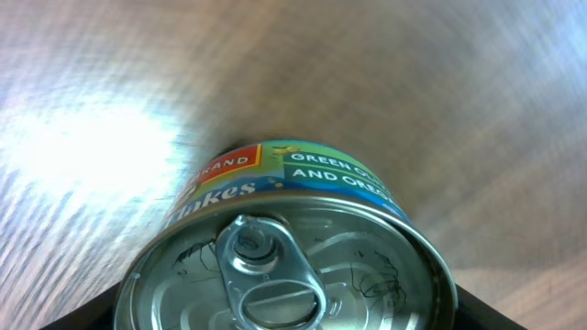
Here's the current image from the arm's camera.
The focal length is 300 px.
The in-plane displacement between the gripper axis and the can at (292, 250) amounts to 0.001 m right and 0.025 m up.
